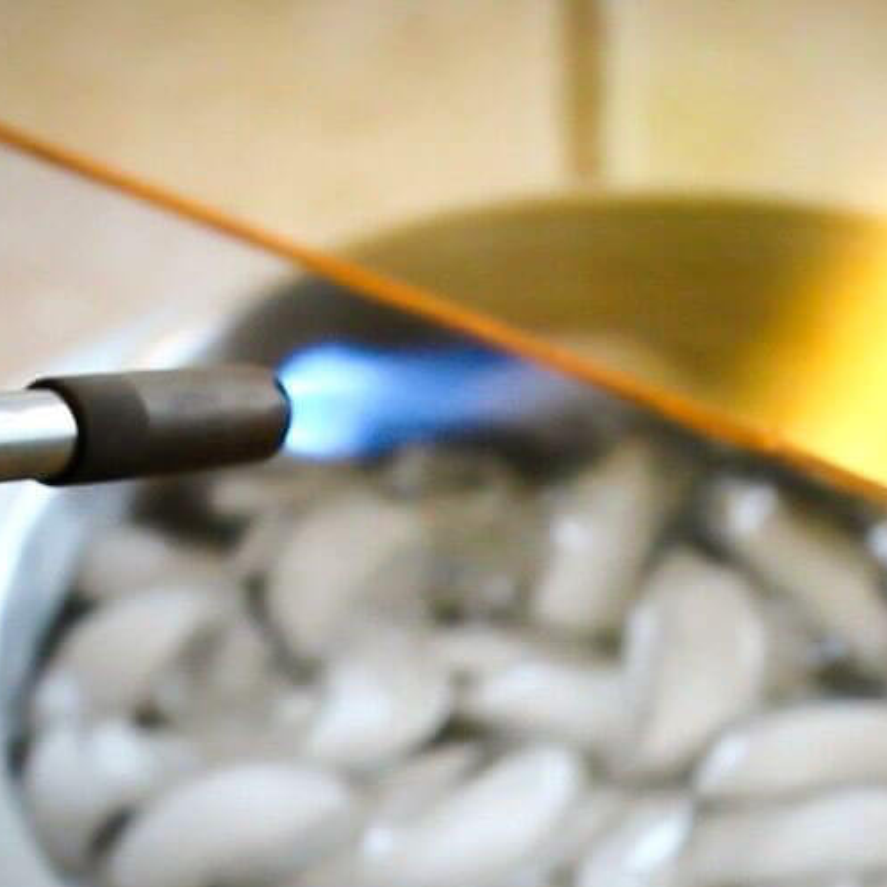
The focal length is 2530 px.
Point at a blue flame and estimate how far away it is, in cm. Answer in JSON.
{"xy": [406, 397], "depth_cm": 41.8}
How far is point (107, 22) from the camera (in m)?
0.47
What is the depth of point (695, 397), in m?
0.37
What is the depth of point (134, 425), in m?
0.27
